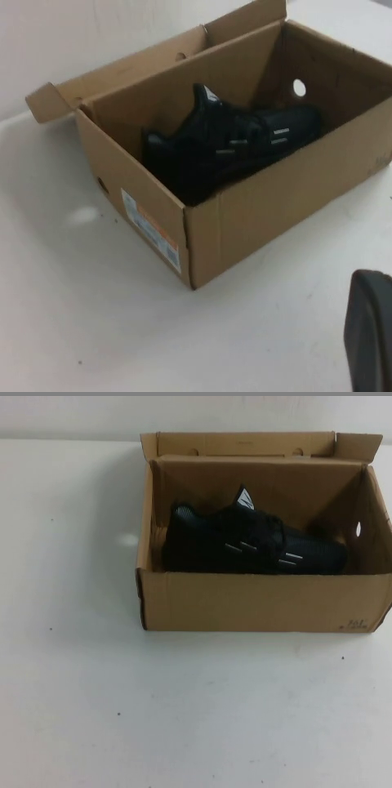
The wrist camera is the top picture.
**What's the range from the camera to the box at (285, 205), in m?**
Estimated at 0.506 meters.

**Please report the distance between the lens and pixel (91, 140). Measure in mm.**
545 millimeters, roughly.

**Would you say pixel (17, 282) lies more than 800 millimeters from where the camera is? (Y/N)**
N

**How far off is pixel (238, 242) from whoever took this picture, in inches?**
It's 19.4 inches away.

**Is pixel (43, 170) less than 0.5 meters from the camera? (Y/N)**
N

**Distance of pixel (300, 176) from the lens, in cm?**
About 49.1 centimeters from the camera.

